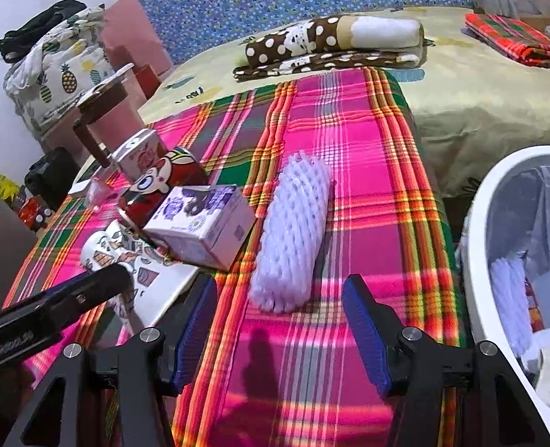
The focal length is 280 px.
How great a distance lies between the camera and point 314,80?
351 millimetres

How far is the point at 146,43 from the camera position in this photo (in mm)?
1217

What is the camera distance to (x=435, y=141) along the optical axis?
0.39 m

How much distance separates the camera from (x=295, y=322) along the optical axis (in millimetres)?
152

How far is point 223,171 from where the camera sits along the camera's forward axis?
0.28 metres

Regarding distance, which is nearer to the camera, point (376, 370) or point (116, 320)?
point (376, 370)

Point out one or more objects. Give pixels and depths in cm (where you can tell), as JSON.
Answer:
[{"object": "white bin", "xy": [476, 256], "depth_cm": 12.9}, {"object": "white foam net sleeve", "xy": [290, 238]}, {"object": "folded plaid cloth", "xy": [516, 38]}]

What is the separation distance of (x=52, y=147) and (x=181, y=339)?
144.8cm

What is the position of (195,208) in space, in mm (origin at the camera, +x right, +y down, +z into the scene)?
(-57, -10, 195)

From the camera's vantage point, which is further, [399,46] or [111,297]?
[399,46]

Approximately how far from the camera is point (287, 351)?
5.57 inches

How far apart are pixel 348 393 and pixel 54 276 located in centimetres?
36.0

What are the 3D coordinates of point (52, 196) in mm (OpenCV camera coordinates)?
(-961, -105, 907)

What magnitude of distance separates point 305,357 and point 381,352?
0.07m

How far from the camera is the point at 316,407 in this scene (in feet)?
0.38

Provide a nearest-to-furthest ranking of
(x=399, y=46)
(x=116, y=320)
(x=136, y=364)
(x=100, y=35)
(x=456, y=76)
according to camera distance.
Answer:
1. (x=136, y=364)
2. (x=116, y=320)
3. (x=456, y=76)
4. (x=399, y=46)
5. (x=100, y=35)

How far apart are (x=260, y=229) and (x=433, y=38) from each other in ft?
2.66

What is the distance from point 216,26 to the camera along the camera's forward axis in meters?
1.13
